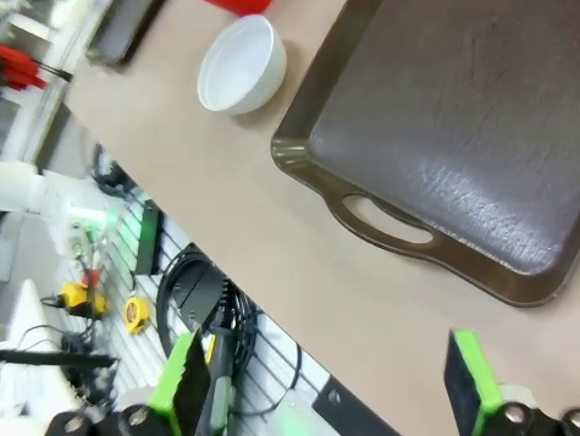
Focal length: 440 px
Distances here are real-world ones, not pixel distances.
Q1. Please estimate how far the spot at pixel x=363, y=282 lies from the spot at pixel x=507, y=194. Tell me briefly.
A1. Just about 132 mm.

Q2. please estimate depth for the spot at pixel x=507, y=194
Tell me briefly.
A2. 283 mm or so.

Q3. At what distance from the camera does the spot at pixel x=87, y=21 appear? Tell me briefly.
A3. 3818 mm from the camera.

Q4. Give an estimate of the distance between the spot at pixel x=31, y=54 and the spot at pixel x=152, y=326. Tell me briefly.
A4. About 4097 mm, straight-line.

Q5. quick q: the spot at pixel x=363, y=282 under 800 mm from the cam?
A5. Yep.

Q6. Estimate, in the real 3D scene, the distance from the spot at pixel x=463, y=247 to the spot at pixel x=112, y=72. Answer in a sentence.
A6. It's about 789 mm.

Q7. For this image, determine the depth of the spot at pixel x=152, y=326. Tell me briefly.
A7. Maybe 777 mm.

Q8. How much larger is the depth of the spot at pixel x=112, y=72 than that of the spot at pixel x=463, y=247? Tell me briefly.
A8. Looks like 534 mm.

